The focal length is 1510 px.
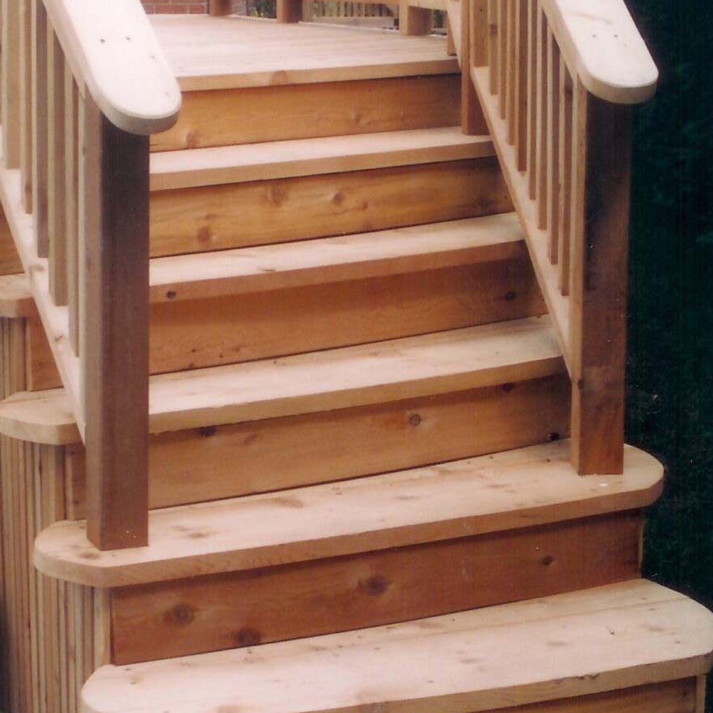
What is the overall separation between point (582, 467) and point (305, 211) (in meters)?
0.98

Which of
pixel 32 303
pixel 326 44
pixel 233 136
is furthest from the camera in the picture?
pixel 326 44

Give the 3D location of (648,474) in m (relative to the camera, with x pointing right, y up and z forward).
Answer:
(0.66, -0.27, 3.43)

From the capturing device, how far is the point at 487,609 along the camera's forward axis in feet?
10.7

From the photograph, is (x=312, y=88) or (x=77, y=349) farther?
(x=312, y=88)

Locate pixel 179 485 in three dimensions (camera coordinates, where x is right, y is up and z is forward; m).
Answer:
(-0.38, -0.28, 3.21)

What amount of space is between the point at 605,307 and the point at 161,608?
1174 mm

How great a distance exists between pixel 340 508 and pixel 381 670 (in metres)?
0.40

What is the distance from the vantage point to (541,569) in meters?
3.30

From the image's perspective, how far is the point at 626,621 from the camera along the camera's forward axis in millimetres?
3178

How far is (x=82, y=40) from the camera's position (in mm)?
2724

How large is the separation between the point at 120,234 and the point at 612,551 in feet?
4.41

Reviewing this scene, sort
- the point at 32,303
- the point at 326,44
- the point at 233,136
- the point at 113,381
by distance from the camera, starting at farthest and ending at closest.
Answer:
the point at 326,44 → the point at 233,136 → the point at 32,303 → the point at 113,381

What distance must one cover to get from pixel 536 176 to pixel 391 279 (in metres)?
0.42

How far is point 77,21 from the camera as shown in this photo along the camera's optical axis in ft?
9.07

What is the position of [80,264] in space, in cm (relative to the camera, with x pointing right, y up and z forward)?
(-54, 18, 296)

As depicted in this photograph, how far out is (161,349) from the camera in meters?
3.41

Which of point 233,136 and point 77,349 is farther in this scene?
point 233,136

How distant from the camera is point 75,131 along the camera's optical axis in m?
2.94

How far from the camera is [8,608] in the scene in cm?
381

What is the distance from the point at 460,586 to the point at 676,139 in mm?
3442

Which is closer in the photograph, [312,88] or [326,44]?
[312,88]

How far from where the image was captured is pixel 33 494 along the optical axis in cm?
344
